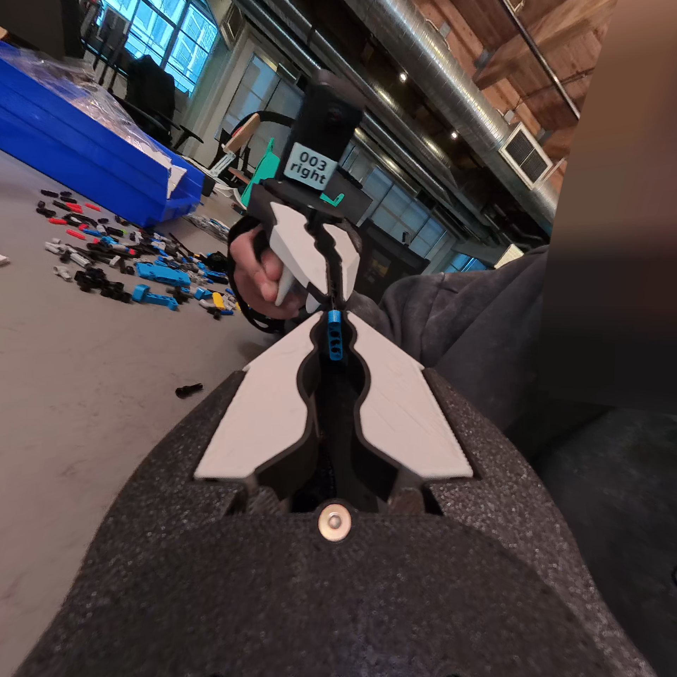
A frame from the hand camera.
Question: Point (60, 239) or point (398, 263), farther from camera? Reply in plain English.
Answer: Point (398, 263) is farther.

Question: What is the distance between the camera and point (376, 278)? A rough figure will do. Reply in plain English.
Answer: Looks like 152 cm.

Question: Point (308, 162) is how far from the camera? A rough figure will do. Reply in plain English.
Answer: 24 cm from the camera.

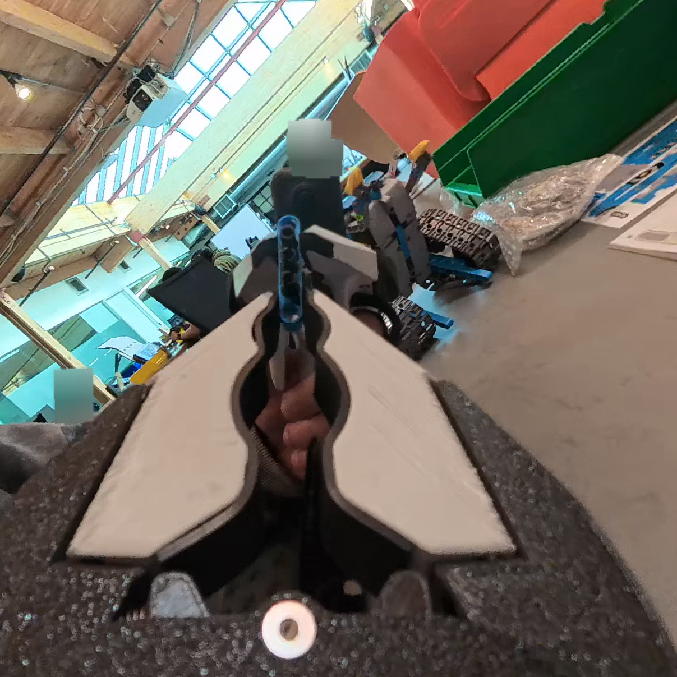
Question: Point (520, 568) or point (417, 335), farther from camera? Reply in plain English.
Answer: Point (417, 335) is farther.

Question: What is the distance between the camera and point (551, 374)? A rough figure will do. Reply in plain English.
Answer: Looks like 29 cm.

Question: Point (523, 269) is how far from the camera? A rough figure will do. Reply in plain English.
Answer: 43 cm from the camera.

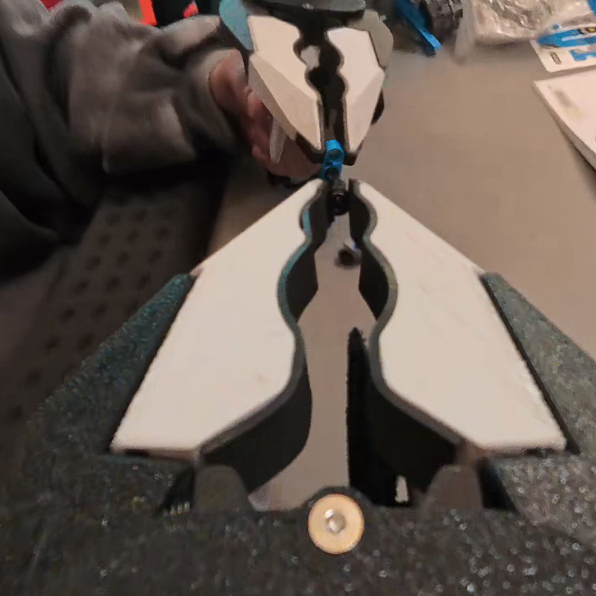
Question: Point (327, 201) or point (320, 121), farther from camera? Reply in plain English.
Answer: Point (320, 121) is farther.

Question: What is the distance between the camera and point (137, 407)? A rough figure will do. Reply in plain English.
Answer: Looks like 7 cm.

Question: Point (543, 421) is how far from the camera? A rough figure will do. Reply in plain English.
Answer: 7 cm from the camera.

